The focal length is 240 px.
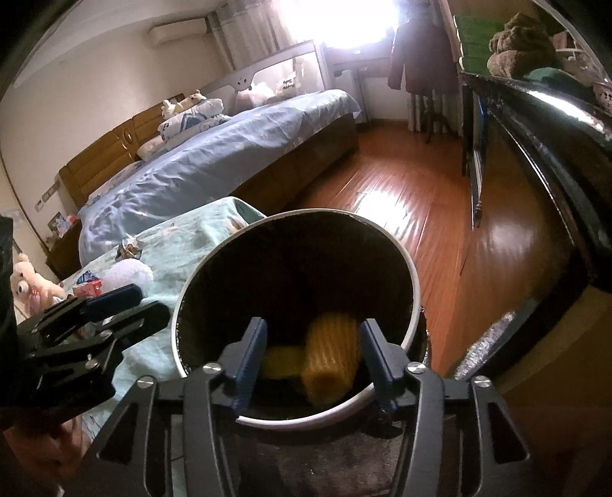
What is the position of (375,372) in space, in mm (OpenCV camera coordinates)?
(27, 45, 88)

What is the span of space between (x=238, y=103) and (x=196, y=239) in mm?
2205

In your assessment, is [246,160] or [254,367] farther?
[246,160]

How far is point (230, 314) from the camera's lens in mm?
233

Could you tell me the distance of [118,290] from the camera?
0.14m

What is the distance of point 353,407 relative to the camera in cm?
10.5

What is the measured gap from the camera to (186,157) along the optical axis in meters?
0.69

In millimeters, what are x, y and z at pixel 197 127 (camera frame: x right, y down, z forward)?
(-880, -1042, 1451)

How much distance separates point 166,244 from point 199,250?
0.346 ft

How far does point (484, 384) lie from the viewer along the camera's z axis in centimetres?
6.1

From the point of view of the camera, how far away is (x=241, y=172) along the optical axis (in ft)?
2.74

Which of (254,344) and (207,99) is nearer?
(254,344)

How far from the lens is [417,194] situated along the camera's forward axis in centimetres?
110.3

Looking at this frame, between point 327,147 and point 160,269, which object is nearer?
point 160,269

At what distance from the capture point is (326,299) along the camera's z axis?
0.874 feet

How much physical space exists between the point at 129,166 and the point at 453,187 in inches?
104.60

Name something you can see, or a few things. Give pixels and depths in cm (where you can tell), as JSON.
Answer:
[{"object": "white-rimmed trash bin", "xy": [406, 260], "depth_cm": 16.2}, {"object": "plush toy", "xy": [27, 286]}]

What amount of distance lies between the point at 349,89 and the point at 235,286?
224.5 centimetres
